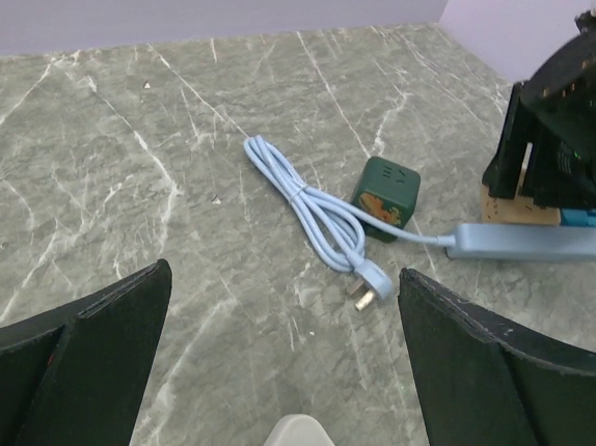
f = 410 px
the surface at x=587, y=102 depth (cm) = 21.8
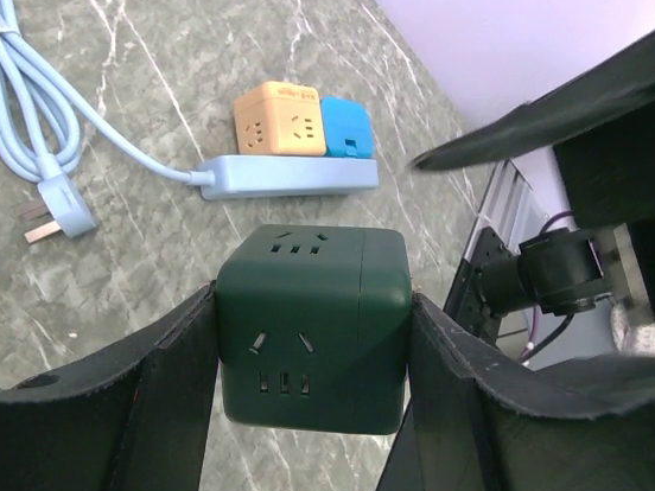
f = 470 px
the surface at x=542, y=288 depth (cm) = 47.4
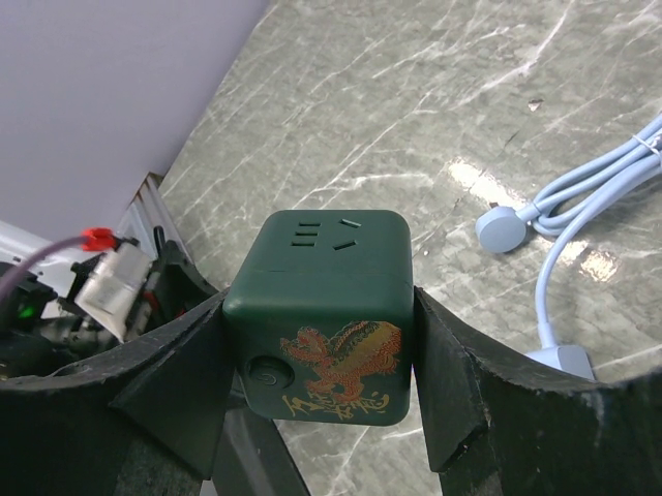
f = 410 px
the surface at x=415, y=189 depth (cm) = 40.8
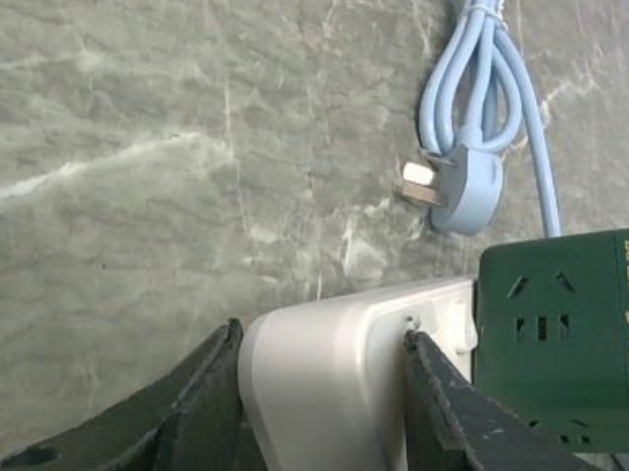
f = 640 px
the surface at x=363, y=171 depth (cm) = 25.1
